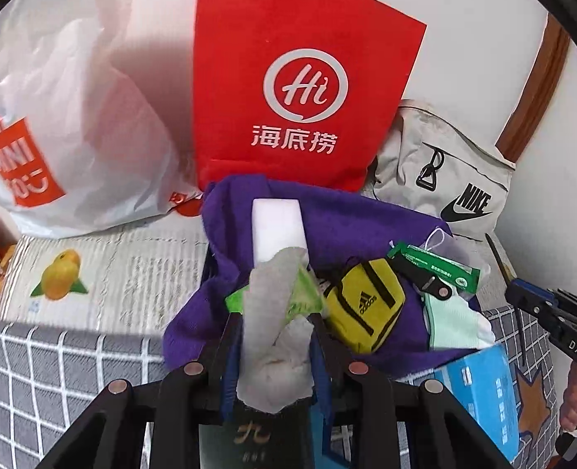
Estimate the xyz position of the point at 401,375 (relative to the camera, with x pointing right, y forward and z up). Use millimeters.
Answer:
(117, 210, -139)

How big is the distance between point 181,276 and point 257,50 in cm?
23.3

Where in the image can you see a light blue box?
[482,390]

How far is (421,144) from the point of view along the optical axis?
0.316 m

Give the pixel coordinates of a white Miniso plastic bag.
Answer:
(60, 134)

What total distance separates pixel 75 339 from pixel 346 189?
14.20 inches

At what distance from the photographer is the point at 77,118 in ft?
0.398

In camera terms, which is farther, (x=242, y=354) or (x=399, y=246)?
(x=399, y=246)

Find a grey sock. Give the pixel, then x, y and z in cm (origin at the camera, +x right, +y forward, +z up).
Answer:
(275, 341), at (-0.6, 10.7, -4.8)

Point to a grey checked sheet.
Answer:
(51, 357)

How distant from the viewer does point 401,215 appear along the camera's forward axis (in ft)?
1.097

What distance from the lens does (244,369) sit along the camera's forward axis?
102 millimetres

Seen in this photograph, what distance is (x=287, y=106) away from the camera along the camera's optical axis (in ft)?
0.789

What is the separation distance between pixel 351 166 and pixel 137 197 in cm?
25.5

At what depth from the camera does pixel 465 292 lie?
243 millimetres

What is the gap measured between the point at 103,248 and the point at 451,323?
1.282 feet

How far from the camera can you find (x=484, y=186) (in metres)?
0.335

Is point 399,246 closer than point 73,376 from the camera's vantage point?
No

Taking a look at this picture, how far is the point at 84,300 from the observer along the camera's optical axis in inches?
7.38

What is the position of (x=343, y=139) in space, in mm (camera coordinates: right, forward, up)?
(65, 279, 112)

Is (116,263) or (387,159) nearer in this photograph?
(116,263)

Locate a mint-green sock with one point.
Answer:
(453,320)
